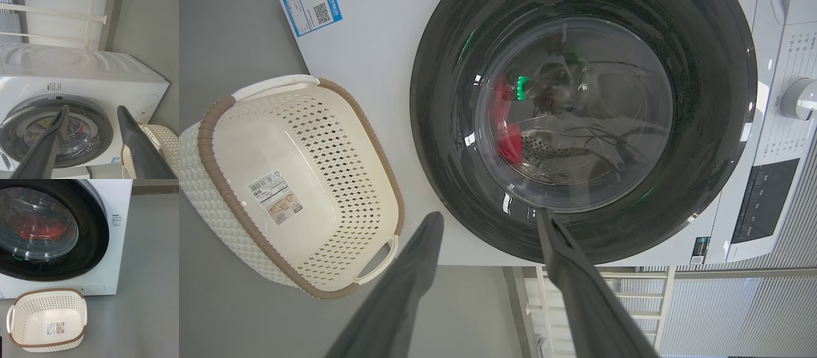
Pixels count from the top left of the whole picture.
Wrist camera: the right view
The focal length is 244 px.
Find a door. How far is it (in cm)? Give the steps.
Position in the image: (702, 149)
Endpoints: (412, 131), (741, 131)
Apparent span = 741 − 412 = 329 px
Real span ≈ 43.4 cm
Distance = focal length × real span ÷ apparent span = 244 × 43.4 ÷ 329 = 32.2 cm
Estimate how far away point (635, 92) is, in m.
0.34
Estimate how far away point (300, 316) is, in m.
0.39
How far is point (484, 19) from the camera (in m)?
0.30
